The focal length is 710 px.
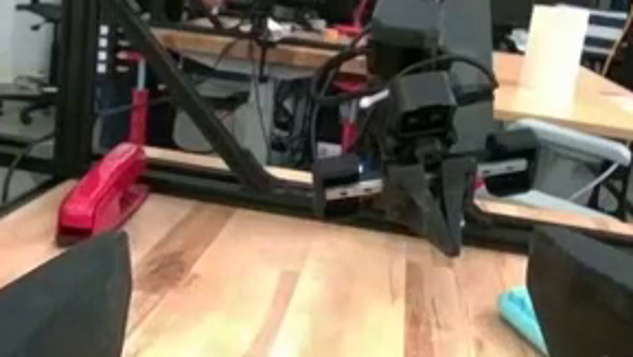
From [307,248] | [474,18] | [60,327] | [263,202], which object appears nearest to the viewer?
[60,327]

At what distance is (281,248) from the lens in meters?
0.689

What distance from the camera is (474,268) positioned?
27.89 inches

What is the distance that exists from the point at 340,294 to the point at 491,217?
0.902ft

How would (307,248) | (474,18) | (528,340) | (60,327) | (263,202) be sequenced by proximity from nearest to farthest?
(60,327)
(528,340)
(474,18)
(307,248)
(263,202)

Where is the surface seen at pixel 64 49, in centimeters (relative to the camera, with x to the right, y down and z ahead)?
(-27.3, -14.0, 75.8)

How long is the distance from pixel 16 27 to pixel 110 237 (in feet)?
12.224

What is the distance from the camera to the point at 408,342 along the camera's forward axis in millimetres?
546

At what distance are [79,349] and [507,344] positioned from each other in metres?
0.523

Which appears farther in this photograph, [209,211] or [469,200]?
[209,211]

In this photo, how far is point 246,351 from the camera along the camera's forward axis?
502 mm

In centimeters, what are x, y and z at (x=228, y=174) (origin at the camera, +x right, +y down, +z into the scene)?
(-10.0, -0.5, 81.0)

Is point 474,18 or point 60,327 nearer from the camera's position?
point 60,327

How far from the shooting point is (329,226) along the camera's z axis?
0.763 m

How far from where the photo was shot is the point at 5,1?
135.13 inches

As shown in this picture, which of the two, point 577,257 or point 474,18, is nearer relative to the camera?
point 577,257

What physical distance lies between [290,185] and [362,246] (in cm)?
12.2

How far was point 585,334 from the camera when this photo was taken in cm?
9.6

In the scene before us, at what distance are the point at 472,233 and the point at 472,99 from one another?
0.235 metres

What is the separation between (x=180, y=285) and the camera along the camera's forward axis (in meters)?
0.580

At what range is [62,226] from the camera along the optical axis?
0.611 meters

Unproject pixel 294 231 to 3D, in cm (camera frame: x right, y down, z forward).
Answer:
(-2.4, 5.3, 74.0)

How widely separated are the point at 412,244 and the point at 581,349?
2.168 ft
